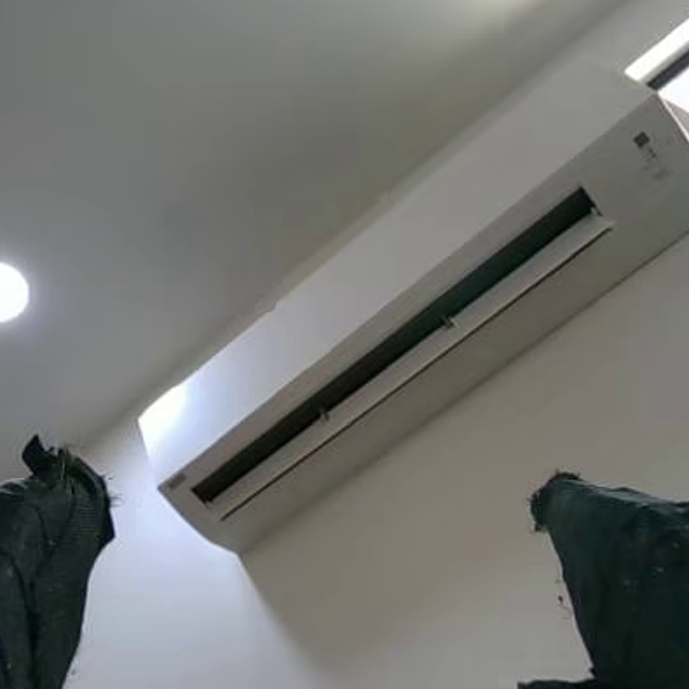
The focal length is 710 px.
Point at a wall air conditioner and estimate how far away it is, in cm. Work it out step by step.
Position in the image: (552, 199)
Endpoints: (158, 488), (670, 114)
Span in the image = √((670 - 158)² + (488 - 114)²) = 634 px
Physical span ≈ 55.4 cm
Distance = focal length · physical span / span in the image = 710 · 55.4 / 634 = 62.0 cm
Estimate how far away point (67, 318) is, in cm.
97.3
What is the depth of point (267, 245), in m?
1.023
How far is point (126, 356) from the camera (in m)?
1.060
